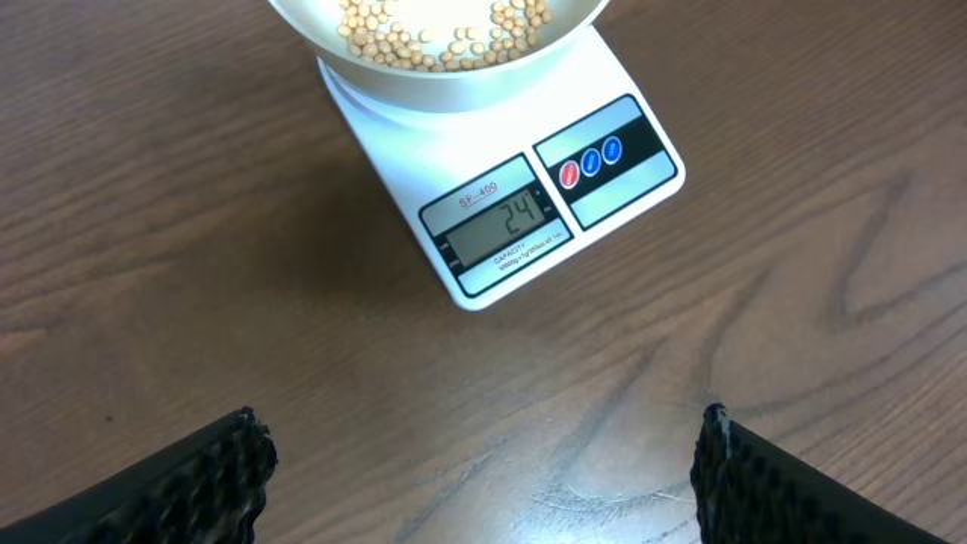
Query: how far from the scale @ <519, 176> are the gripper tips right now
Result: 19.3 centimeters
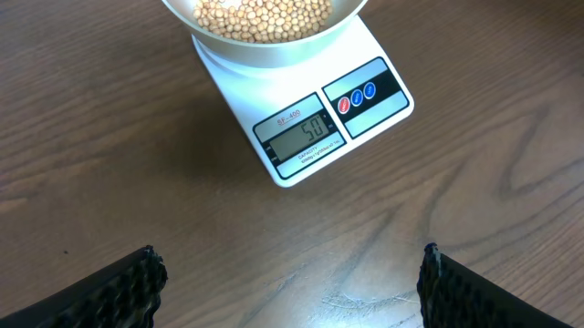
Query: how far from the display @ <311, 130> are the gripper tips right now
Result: 18.6 centimeters
